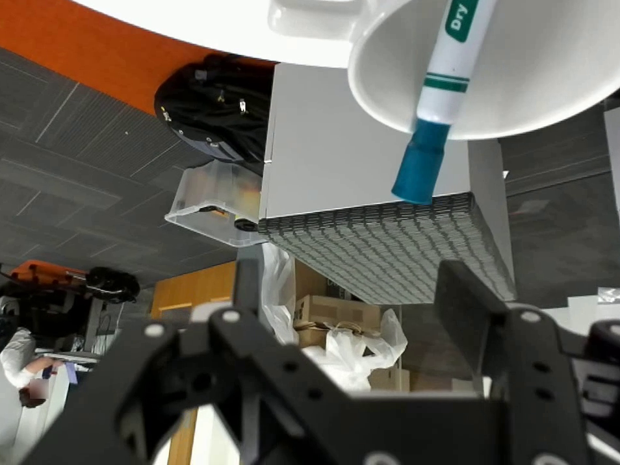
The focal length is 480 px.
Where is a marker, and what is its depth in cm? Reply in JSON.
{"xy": [440, 95], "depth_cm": 18.7}
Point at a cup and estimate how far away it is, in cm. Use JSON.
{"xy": [541, 82], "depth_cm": 18.5}
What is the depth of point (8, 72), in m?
1.630
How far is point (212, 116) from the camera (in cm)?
142.5
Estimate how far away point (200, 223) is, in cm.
222.9
